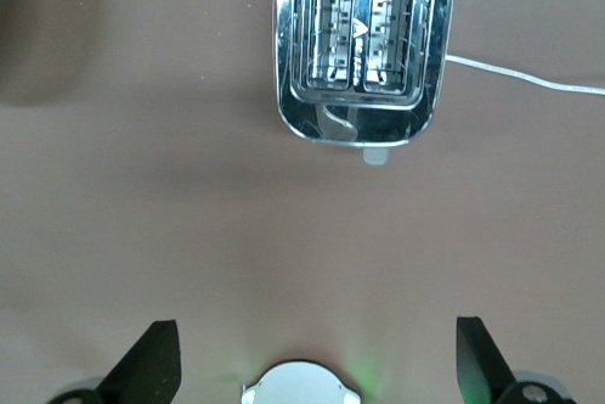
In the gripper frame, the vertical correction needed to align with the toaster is 16.2 cm up.
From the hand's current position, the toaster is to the right.
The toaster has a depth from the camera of 40.5 cm.
